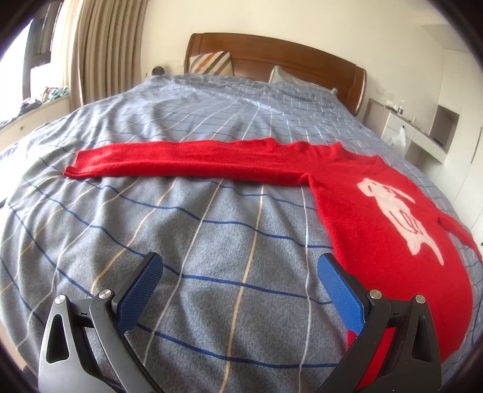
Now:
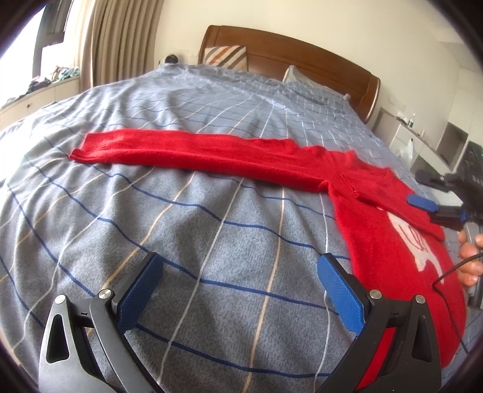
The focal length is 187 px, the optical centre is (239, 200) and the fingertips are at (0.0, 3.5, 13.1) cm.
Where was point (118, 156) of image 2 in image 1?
[107, 170]
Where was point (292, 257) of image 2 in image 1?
[269, 249]
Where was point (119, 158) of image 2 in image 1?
[107, 172]
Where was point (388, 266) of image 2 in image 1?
[376, 252]
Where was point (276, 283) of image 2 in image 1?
[251, 274]
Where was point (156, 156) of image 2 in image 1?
[141, 167]
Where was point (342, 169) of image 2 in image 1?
[326, 162]
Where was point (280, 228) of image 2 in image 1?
[257, 222]
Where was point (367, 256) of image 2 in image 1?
[351, 243]
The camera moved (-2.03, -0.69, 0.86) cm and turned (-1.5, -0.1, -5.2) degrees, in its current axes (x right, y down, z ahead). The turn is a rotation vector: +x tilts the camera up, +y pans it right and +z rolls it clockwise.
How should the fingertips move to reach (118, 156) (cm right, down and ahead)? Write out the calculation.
In image 1: (107, 170)
Lens distortion: too large to triangulate
Estimated depth ≈ 17.1 cm
Right of the camera ≈ -13.3 cm
Down from the camera ≈ -4.8 cm
Offset = (right, down, depth) − fingertips = (-13.3, -4.8, 17.1) − (0.0, 3.5, 13.1) = (-13.3, -8.3, 4.0) cm
Between the fingers? no
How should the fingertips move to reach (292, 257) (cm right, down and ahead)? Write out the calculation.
In image 1: (269, 249)
Lens distortion: too large to triangulate
Estimated depth ≈ 13.4 cm
Right of the camera ≈ 4.1 cm
Down from the camera ≈ 4.3 cm
Offset = (right, down, depth) − fingertips = (4.1, 4.3, 13.4) − (0.0, 3.5, 13.1) = (4.1, 0.8, 0.3) cm
Between the fingers? maybe
